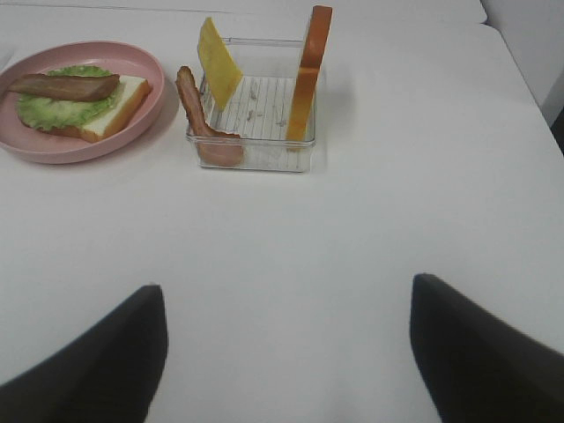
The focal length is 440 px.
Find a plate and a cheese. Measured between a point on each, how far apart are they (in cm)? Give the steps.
Plate: at (33, 145), depth: about 49.1 cm
Cheese: at (224, 75), depth: about 54.5 cm
Difference in the image plane: about 22.3 cm
Depth difference = 54.5 - 49.1 = 5.4 cm
Total distance = sqrt(difference in the image plane^2 + depth difference^2) = sqrt(22.3^2 + 5.4^2) = 22.9 cm
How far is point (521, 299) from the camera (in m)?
0.381
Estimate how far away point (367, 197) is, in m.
0.454
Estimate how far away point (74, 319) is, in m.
0.368
